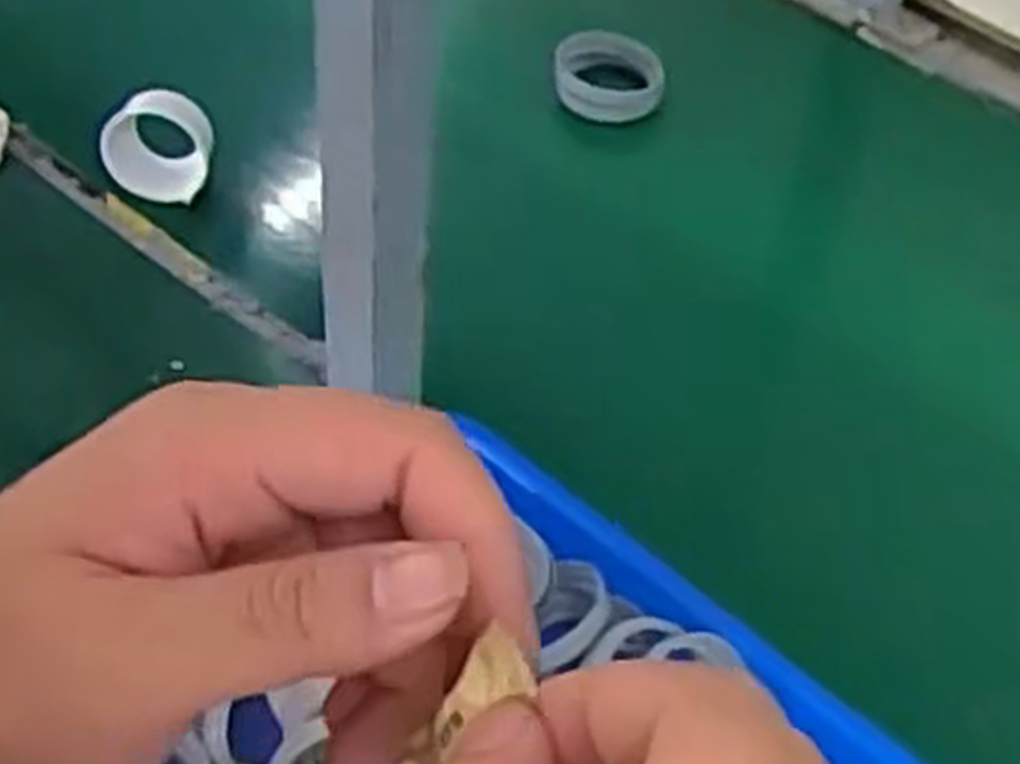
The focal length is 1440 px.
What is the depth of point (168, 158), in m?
0.748
